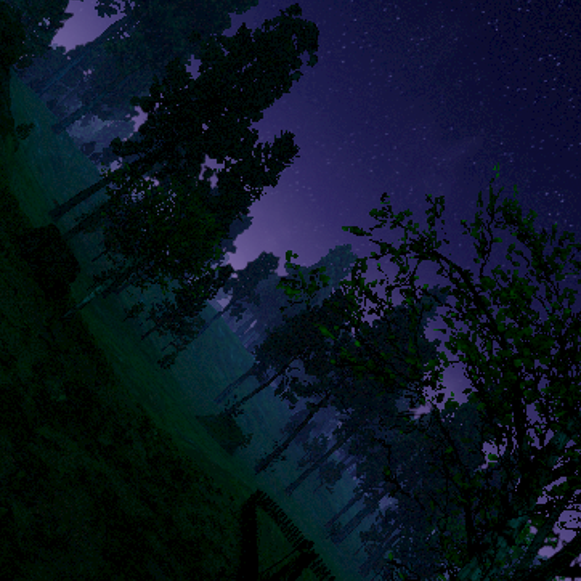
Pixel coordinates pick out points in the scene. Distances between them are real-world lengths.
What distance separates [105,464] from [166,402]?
107 feet

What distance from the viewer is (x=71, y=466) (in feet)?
51.8

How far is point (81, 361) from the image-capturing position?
25758mm

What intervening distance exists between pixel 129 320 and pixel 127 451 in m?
51.8

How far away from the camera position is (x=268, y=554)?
37628 mm

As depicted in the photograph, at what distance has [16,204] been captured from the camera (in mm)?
34389

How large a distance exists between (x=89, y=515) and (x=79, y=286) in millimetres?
39696

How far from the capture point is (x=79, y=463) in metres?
16.6

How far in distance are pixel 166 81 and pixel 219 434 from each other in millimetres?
44922

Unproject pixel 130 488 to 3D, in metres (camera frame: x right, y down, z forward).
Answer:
(-6.21, 7.61, 19.08)

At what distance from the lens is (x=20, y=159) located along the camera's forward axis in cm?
6135

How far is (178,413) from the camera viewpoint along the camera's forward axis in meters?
52.7

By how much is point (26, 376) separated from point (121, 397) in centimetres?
1409

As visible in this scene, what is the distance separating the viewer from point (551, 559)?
10.9 metres

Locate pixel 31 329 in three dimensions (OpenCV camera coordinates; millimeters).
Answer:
(-11343, 1737, 21527)

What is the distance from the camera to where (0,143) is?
112 feet

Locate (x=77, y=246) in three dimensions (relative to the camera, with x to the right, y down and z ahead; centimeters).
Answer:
(-3060, -614, 7129)
